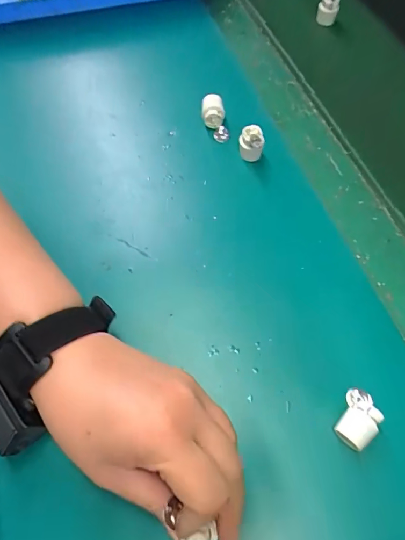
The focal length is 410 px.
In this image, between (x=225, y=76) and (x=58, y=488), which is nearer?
(x=58, y=488)

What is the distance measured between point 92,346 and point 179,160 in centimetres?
20.7

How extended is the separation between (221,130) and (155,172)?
0.078m

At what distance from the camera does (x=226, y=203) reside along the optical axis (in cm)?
35.5

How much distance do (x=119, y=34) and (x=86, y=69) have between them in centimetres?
6.4

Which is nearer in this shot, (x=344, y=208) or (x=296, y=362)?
(x=296, y=362)

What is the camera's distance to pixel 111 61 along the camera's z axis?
1.510 ft

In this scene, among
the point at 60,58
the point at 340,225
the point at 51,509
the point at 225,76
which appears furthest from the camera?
the point at 60,58

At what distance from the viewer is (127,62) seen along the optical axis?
0.455 metres

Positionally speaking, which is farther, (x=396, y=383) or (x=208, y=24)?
(x=208, y=24)

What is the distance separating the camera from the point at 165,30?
464 millimetres

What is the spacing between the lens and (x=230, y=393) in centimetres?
29.1

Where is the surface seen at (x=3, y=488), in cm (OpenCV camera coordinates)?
(-12.6, 13.9, 26.2)

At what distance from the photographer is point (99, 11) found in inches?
18.97

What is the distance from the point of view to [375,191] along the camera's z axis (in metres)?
0.365

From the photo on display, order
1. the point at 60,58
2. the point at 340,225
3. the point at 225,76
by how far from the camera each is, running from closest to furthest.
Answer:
the point at 340,225, the point at 225,76, the point at 60,58

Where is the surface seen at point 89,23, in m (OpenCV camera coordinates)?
(-0.135, -0.293, 0.481)

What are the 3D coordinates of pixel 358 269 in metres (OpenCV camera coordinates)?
(0.125, 0.000, 0.326)

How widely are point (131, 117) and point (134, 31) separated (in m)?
0.144

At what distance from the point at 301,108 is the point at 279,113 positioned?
0.027 m

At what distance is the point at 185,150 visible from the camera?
0.386m

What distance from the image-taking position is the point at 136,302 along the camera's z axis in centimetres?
32.0

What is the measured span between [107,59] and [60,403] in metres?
0.394
